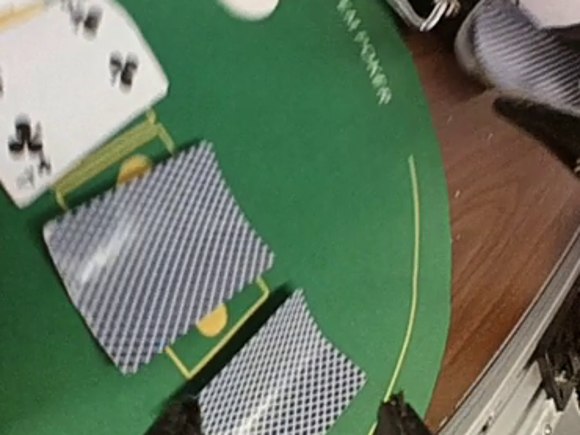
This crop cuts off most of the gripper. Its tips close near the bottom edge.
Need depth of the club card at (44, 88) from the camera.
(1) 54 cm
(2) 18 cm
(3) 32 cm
2
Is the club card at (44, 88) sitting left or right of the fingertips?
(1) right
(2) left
2
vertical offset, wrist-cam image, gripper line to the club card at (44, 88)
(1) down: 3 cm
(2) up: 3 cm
2
